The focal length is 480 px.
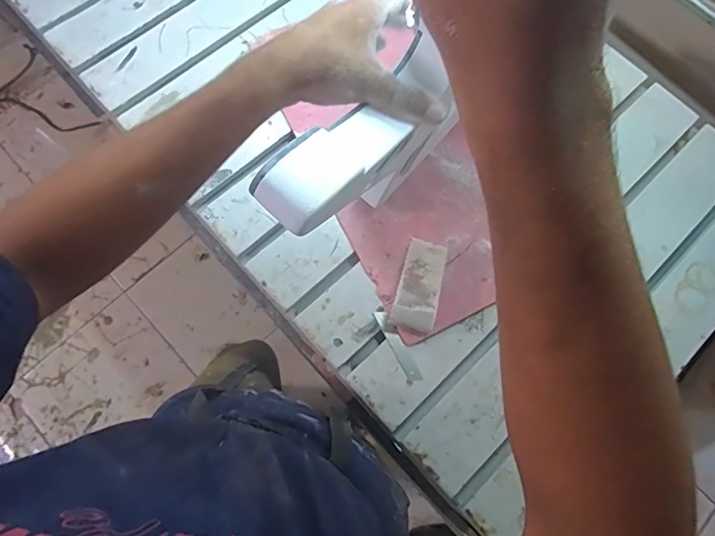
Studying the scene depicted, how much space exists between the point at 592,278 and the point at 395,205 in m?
0.51

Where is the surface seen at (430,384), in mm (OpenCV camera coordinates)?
(95, 151, 642)

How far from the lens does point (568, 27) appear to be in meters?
0.15

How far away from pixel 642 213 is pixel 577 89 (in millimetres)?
655

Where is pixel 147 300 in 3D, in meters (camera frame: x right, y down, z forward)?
(-0.627, 0.094, 1.432)

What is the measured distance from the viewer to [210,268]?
57.91 inches

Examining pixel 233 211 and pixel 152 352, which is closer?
pixel 233 211

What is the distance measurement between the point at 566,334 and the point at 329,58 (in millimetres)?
228

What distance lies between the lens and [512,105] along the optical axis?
6.24 inches

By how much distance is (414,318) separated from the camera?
0.63 meters

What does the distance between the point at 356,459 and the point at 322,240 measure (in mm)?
297

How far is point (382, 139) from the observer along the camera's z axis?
1.122ft

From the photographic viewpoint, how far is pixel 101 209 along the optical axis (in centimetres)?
32.4

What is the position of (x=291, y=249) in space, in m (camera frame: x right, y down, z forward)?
(-0.094, -0.027, 0.677)

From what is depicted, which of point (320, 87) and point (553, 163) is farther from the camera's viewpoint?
point (320, 87)

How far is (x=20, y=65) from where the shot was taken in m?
1.61

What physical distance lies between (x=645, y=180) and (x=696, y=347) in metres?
0.25

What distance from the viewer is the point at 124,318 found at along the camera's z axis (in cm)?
141.5

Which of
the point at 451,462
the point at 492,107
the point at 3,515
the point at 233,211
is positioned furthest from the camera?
the point at 233,211

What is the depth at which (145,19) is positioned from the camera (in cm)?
76.7

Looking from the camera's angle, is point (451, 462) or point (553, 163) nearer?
point (553, 163)

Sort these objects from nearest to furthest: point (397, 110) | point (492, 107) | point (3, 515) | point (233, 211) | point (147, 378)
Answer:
point (492, 107) < point (3, 515) < point (397, 110) < point (233, 211) < point (147, 378)

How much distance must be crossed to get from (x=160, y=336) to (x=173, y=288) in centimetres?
14.4
